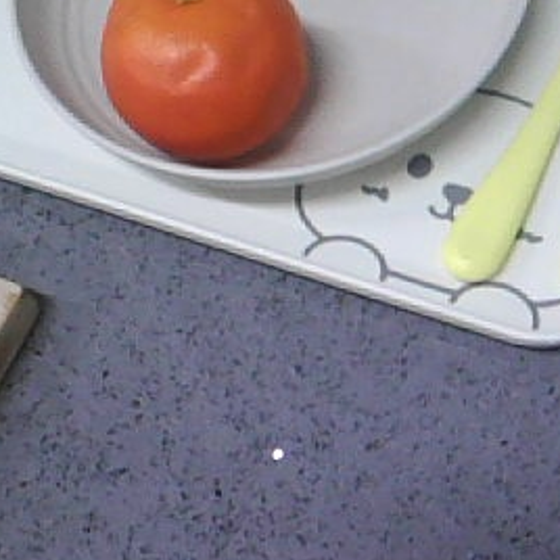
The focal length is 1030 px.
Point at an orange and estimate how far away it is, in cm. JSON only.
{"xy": [205, 59], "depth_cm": 34.1}
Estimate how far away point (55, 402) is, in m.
0.357
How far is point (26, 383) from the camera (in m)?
0.361
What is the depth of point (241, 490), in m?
0.341
